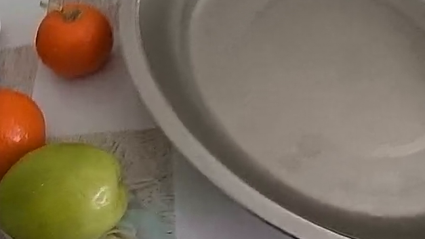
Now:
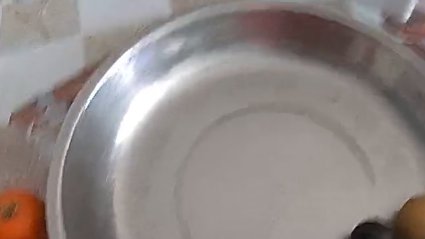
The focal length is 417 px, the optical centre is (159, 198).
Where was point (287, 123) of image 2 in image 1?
[360, 4]
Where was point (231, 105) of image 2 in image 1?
out of view
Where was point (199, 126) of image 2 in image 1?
out of view
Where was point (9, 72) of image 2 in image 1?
out of view
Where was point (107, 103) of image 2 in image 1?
out of view
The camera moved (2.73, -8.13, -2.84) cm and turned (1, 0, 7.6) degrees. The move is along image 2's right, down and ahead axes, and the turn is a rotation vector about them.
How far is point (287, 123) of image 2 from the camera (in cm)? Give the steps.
Same point in image 1: (360, 4)
Lens distortion: too large to triangulate
Depth ≈ 23.6 cm
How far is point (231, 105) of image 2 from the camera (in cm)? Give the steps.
Same point in image 1: out of view, so can't triangulate
Depth ≈ 24.3 cm
